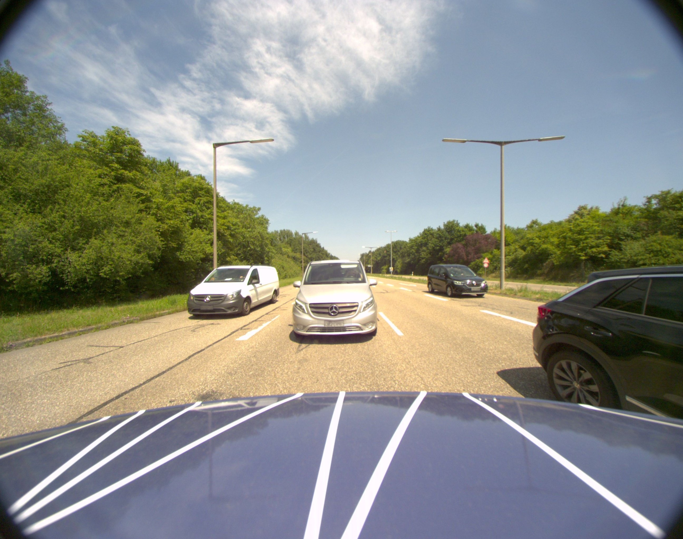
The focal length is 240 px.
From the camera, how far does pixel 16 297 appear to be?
9.57 metres

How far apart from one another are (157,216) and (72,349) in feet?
34.5

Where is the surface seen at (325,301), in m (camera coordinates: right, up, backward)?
(-0.35, -0.60, -4.96)

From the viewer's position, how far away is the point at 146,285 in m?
14.4

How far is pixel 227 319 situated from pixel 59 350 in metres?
3.88

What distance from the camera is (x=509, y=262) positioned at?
1389 inches

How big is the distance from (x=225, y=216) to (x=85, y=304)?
12051 mm

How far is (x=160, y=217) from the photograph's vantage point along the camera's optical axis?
1384cm

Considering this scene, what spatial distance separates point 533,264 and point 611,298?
36.5 m

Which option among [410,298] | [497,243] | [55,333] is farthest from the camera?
[497,243]

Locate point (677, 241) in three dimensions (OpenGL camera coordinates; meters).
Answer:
(26.10, 2.35, -18.68)

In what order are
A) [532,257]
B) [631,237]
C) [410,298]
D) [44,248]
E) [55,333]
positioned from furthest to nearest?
1. [532,257]
2. [631,237]
3. [410,298]
4. [44,248]
5. [55,333]

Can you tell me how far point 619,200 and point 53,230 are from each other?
4541cm

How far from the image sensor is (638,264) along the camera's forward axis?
19375mm

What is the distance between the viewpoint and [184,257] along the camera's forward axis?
1519cm

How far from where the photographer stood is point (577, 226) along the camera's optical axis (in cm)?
2371

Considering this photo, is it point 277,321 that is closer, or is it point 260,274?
point 277,321

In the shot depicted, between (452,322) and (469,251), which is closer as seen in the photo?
(452,322)

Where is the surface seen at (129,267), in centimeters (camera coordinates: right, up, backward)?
(-937, 19, -1053)

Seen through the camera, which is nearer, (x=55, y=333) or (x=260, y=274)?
(x=55, y=333)

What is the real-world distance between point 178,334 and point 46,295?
9.50 meters

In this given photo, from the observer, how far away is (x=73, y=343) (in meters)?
5.91

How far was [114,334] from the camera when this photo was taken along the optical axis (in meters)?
6.75
